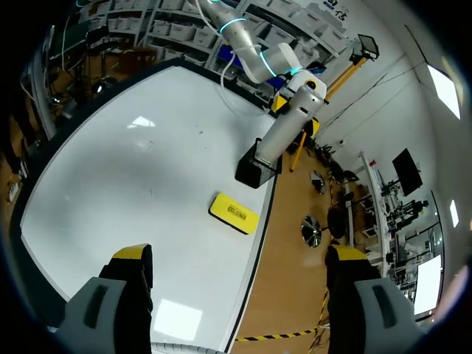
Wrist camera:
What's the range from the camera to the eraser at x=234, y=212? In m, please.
Roughly 0.338 meters.
